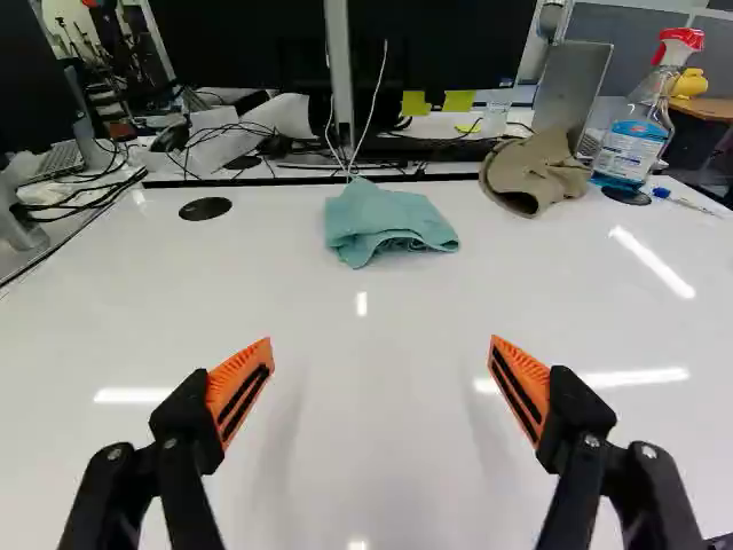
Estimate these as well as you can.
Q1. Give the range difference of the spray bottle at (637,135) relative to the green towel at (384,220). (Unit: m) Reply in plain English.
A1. Something like 0.120 m.

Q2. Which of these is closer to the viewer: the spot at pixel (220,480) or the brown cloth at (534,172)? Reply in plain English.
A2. The spot at pixel (220,480) is in front.

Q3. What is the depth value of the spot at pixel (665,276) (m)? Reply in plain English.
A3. Close to 0.367 m.

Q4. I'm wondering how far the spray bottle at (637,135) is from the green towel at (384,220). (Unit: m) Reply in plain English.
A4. Around 0.534 m.

